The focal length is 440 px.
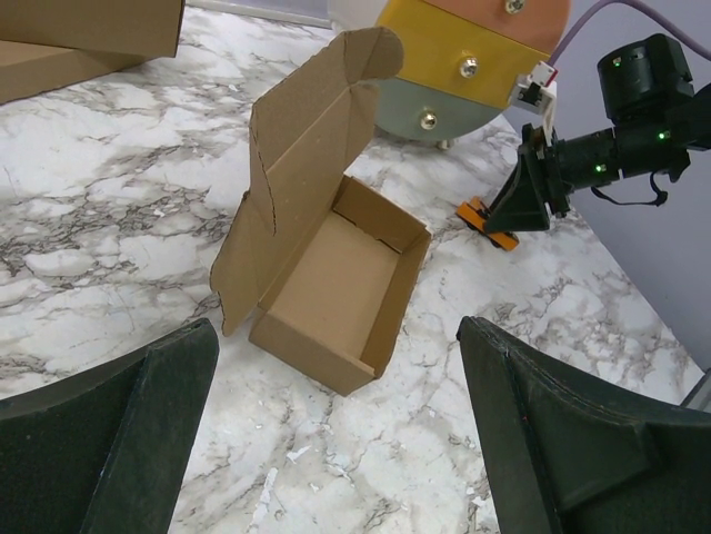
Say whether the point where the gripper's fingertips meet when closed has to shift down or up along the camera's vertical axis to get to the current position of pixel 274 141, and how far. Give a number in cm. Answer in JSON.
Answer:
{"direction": "up", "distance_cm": 9.3}

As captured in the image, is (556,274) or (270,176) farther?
(556,274)

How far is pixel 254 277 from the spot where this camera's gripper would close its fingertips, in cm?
14.3

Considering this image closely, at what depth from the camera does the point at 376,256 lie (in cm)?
45.1

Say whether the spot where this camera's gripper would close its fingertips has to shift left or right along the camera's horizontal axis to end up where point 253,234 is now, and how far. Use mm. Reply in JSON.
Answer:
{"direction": "left", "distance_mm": 55}

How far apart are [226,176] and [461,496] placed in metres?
0.353

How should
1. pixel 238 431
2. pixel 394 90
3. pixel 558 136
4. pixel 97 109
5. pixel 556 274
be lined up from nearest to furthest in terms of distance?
pixel 238 431, pixel 97 109, pixel 394 90, pixel 556 274, pixel 558 136

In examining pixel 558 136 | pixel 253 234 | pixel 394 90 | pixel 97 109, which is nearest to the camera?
pixel 253 234

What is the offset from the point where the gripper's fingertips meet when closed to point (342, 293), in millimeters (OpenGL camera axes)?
(-9, 0, -258)

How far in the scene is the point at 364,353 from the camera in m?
0.376

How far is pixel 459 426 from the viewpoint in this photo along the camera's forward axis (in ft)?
1.276

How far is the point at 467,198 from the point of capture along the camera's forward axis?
0.590 m

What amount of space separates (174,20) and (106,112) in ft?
0.341

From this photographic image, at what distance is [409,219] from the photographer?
1.420 ft

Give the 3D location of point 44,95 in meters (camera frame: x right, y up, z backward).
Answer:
(-0.272, 0.153, -0.373)

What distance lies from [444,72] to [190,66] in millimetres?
283

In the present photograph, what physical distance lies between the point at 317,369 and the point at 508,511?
0.241 m

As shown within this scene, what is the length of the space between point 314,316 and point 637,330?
493mm

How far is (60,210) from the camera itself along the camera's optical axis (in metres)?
0.326

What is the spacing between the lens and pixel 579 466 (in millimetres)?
71

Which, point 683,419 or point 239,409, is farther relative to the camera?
point 239,409

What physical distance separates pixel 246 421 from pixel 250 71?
0.410 m

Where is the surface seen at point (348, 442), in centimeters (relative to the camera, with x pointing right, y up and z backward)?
(-0.9, -13.0, -33.4)

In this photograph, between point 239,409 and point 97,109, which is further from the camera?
point 97,109

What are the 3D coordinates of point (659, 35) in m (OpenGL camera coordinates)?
(0.291, 0.231, -0.419)

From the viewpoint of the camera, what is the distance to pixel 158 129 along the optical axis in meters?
0.410

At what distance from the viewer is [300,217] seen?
13.12 inches
